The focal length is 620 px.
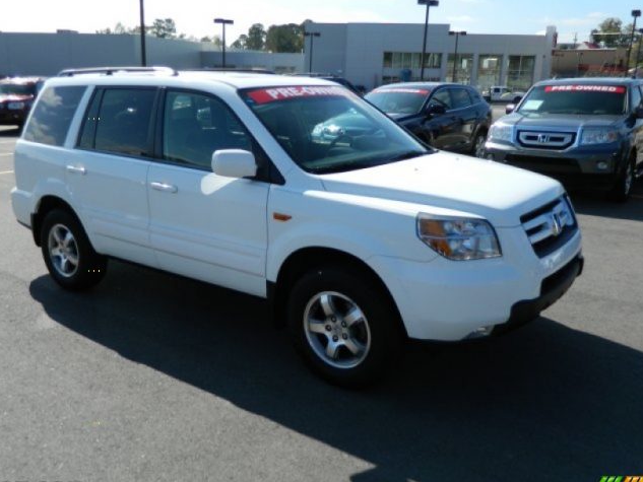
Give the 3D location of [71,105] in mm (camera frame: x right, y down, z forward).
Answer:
(-2161, -1176, 5198)

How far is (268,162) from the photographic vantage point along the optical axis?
12.8 ft

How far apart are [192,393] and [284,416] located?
623 mm

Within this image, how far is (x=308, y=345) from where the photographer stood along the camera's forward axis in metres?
3.91

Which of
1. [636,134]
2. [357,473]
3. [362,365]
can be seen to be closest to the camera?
[357,473]

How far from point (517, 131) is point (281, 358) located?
21.8 feet

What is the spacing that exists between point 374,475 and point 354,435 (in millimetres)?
345

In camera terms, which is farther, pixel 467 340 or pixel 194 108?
pixel 194 108

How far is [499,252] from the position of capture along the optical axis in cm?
342

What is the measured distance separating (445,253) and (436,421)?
961mm

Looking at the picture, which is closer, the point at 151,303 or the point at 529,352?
the point at 529,352

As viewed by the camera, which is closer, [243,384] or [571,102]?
[243,384]

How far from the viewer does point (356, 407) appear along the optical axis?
364 centimetres

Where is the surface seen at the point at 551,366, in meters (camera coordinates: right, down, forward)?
(1.52, 0.83, 4.19)

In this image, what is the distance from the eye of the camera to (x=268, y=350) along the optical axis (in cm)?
438

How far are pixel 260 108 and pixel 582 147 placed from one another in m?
6.38

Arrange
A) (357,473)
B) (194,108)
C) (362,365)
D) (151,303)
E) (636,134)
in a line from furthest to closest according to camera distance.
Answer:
(636,134)
(151,303)
(194,108)
(362,365)
(357,473)

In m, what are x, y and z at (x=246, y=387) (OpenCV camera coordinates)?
(-0.47, 0.91, 3.85)

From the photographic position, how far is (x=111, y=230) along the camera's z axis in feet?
15.8

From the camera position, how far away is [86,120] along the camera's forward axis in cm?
501

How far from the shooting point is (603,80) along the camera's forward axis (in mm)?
10324

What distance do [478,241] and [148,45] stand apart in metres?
69.5

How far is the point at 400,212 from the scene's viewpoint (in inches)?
135
